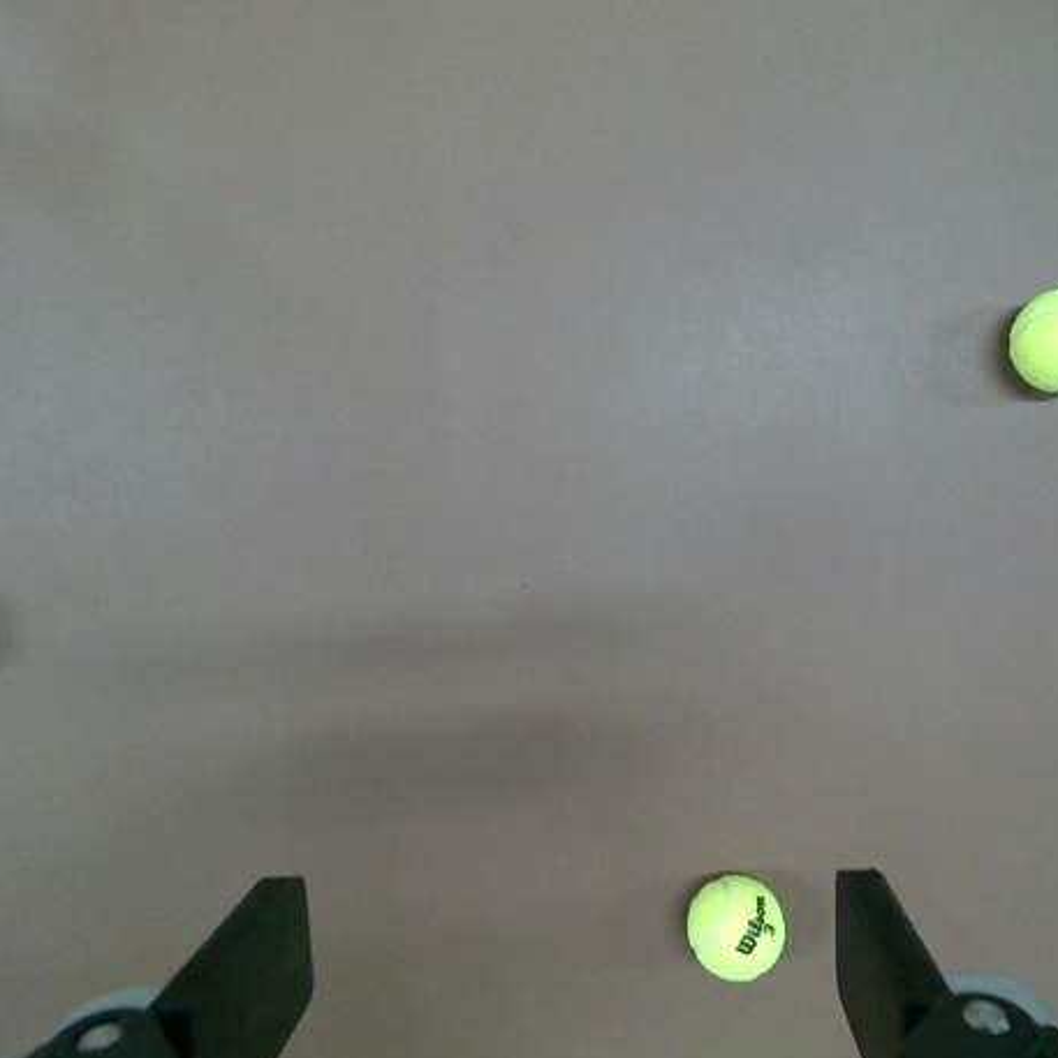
The real-world width of the tennis ball @ column 737, row 931 is close to 2.6in.
